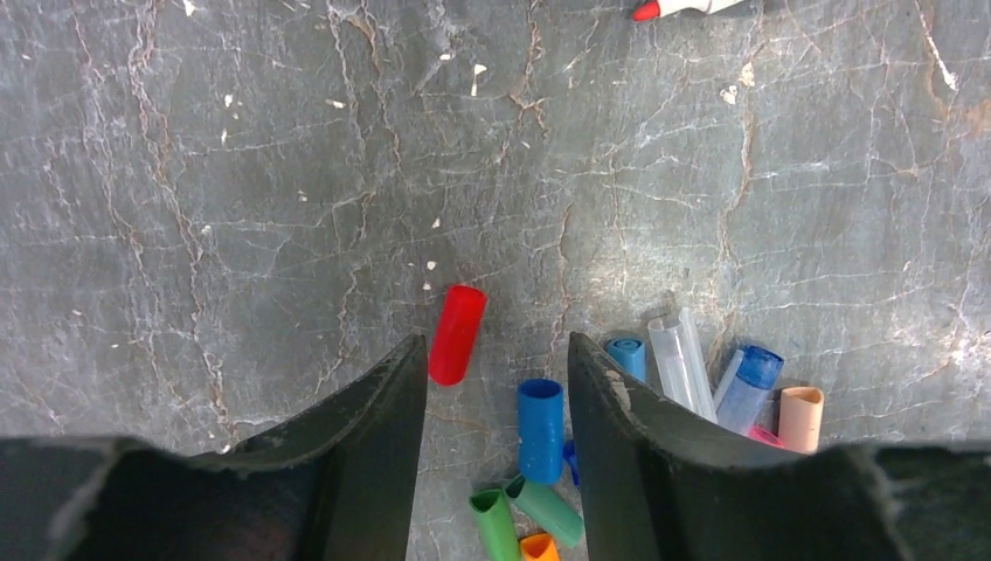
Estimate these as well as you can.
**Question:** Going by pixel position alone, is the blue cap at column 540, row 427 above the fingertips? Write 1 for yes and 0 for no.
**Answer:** 0.

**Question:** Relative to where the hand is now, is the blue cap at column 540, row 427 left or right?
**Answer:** Right.

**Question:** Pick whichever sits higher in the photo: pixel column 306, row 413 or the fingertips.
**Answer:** The fingertips.

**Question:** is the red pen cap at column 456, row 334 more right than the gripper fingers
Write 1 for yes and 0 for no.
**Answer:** 0

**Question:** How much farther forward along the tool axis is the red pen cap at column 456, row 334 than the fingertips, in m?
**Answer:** ~0.008 meters.

